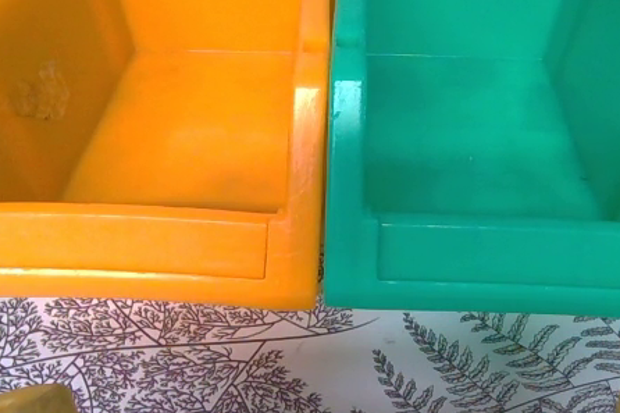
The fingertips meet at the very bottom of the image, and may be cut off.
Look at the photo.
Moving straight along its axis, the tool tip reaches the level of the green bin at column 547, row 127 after 176 millimetres.
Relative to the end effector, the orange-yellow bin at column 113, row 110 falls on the left.
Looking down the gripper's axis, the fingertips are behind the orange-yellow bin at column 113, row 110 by 186 millimetres.
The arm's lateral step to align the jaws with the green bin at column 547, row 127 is 97 millimetres to the right.
